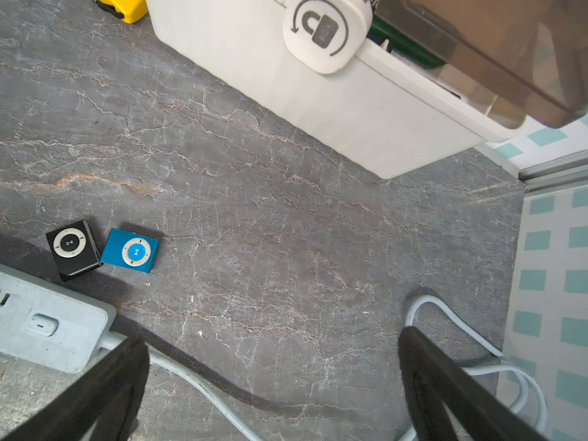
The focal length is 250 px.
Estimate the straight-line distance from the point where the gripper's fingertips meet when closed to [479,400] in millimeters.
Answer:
63

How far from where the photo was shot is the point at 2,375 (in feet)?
0.55

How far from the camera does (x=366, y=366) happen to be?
275 mm

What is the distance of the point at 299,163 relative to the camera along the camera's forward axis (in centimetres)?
28.5

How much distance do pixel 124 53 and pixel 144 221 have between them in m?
0.17

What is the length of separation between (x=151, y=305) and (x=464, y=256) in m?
0.38

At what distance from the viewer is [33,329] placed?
0.518 feet

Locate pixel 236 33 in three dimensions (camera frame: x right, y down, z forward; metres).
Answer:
(-0.047, -0.142, 0.194)

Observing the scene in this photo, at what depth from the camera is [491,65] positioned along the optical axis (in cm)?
15.9

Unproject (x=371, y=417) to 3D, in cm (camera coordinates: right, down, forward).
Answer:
(7.8, 18.8, 26.8)

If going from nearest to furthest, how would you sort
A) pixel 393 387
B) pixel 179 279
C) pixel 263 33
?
pixel 263 33
pixel 179 279
pixel 393 387

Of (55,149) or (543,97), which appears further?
(55,149)

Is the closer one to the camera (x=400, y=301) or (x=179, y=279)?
(x=179, y=279)

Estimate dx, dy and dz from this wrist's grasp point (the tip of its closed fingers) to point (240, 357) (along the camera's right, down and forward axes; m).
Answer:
(-0.042, 0.071, 0.135)

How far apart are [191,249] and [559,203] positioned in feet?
1.75

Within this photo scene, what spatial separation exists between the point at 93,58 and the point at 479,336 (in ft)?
1.70

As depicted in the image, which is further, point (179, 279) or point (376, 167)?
point (376, 167)

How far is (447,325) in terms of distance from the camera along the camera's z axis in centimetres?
32.1

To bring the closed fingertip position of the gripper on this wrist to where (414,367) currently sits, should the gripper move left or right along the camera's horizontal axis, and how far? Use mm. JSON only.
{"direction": "right", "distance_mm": 51}

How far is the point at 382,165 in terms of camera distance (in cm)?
28.6

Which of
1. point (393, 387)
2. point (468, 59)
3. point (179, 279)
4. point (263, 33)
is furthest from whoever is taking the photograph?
point (393, 387)

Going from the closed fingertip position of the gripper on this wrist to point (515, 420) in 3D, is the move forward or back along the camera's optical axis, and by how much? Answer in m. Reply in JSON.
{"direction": "back", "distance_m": 0.030}

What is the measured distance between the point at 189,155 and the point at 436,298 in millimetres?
317

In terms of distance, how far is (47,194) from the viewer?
0.633ft

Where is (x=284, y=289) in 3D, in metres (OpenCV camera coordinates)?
(-0.011, 0.066, 0.256)

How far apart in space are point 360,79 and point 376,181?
14.9 cm

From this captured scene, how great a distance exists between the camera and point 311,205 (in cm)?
28.2
